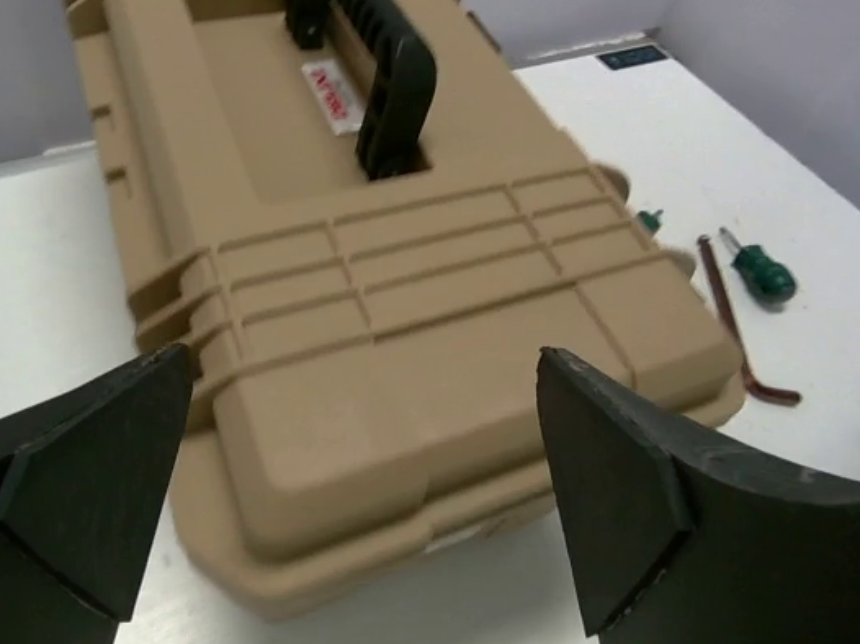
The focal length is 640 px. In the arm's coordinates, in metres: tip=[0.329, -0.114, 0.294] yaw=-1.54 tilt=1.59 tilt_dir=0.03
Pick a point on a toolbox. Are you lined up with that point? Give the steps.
Toolbox: at (412, 383)
Going straight down, the gripper lands at: (330, 482)
Gap right in the image ≈ 0.026 m
Gap up in the image ≈ 0.036 m
Image right, in the arm's axes = (cos(yaw), sin(yaw)) = (cos(-1.54), sin(-1.54)) = (0.031, -1.000)
Image up, in the arm's axes = (-sin(yaw), cos(yaw)) = (1.000, 0.031)
Move = gap right × image right + gap up × image up = 0.026 × (0.031, -1.000) + 0.036 × (1.000, 0.031) = (0.037, -0.025) m
Goal = tip + move = (0.329, -0.114) + (0.037, -0.025) = (0.366, -0.139) m
Distance to move = √(0.037² + (-0.025)²) = 0.045 m
Lined up (within 0.02 m)? 0.045 ≥ 0.02, so no
